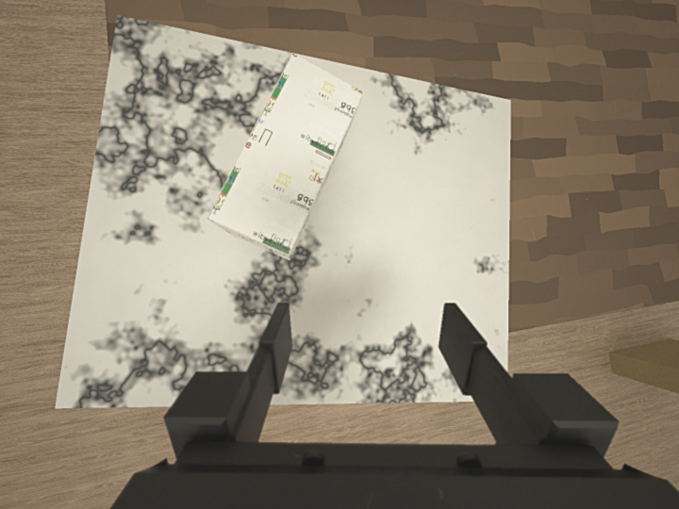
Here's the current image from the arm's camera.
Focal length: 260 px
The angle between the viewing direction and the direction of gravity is 11 deg.
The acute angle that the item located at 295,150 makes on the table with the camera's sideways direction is 67 deg.
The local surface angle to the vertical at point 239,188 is 90 deg.
